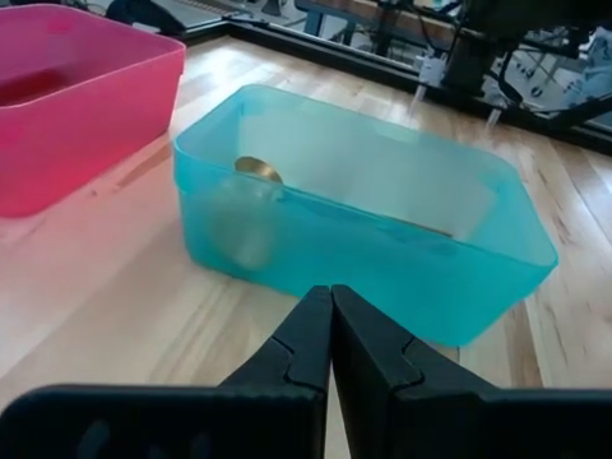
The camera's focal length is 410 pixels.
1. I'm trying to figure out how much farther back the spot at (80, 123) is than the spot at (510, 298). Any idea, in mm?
47 millimetres
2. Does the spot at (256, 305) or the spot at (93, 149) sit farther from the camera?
the spot at (93, 149)
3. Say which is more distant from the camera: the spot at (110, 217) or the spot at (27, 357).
the spot at (110, 217)
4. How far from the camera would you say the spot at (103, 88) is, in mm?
240 millimetres
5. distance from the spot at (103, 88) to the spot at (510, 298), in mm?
247 millimetres
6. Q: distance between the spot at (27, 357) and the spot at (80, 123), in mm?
136 millimetres
